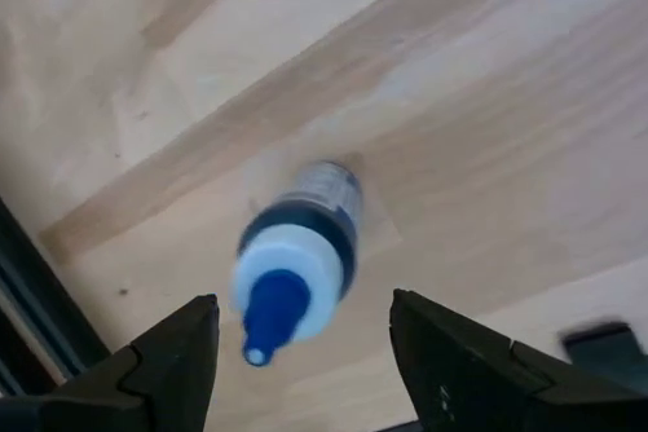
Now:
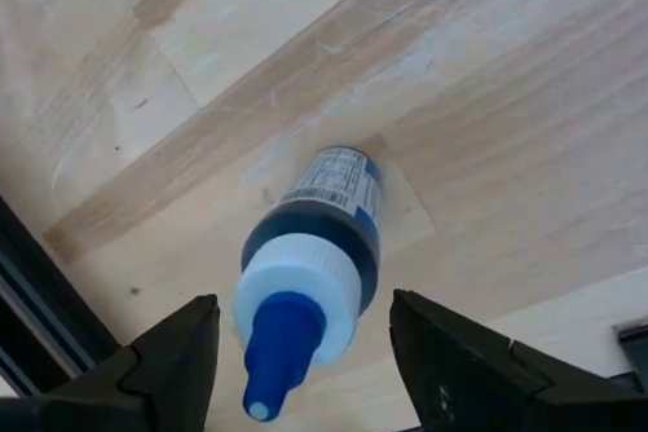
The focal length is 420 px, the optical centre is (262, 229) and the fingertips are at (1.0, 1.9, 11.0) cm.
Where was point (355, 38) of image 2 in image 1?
[336, 69]
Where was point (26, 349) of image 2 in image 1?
[15, 350]
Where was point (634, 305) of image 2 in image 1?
[576, 313]
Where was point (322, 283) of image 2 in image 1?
[310, 265]
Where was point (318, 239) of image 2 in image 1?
[306, 230]
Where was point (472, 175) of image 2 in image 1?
[438, 191]
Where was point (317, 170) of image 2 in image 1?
[302, 179]
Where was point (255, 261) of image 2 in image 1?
[252, 245]
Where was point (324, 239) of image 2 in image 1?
[311, 230]
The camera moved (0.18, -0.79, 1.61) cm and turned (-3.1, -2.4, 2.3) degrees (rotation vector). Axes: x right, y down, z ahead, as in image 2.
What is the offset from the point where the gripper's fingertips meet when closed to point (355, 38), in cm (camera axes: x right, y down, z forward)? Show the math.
Match in image 1: (336, 69)
Lens distortion: small
Corrected for the turn = (336, 69) rotated by (3.1, 2.4, -2.3) degrees = (349, 38)
Disparity in x = 349 - 355 = -6 px, too small to triangulate
Depth ≈ 15.0 cm
Right of the camera = (x - centre x) * depth / focal length = (355 - 262) * 15.0 / 420 = 3.3 cm
Down from the camera = (y - centre y) * depth / focal length = (38 - 229) * 15.0 / 420 = -6.8 cm
From the fingertips = (right, down, depth) - fingertips = (3.3, -6.8, 15.0) - (1.0, 1.9, 11.0) = (2.3, -8.7, 4.0) cm
Is that point where the fingertips would close? no
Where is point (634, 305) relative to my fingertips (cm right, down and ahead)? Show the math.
Match in image 1: (576, 313)
Lens distortion: small
Corrected for the turn = (576, 313) rotated by (3.1, 2.4, -2.3) degrees = (604, 279)
Disparity in x = 604 - 634 = -30 px
Pixels from centre = 604 - 262 = 342 px
Depth = (focal length * move right - pixels from centre * move ahead) / disparity = (420 * 0.18 - 342 * 1.61) / (-30) = (75.6 - 550.62) / (-30) = -475.02 / (-30) = 15.8 cm
Right of the camera ≈ 14.2 cm
Down from the camera ≈ 2.9 cm
From the fingertips = (right, down, depth) - fingertips = (14.2, 2.9, 15.8) - (1.0, 1.9, 11.0) = (13.2, 1.0, 4.8) cm
Is that point where the fingertips would close? no
